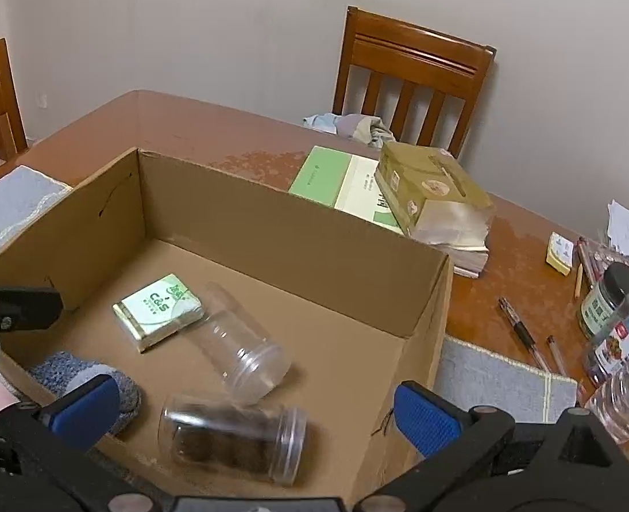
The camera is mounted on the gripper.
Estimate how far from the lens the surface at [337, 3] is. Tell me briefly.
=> Maybe 100.9 centimeters.
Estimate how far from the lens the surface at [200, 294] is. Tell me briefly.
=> Its depth is about 37.0 centimeters.
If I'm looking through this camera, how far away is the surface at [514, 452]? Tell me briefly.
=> Depth: 8.2 centimeters.
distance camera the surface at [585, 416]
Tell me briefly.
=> Looks like 8.0 centimeters.
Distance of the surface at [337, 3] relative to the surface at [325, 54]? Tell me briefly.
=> I'd say 15.7 centimeters.
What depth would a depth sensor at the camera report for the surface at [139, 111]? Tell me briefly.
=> It's about 65.3 centimeters away.
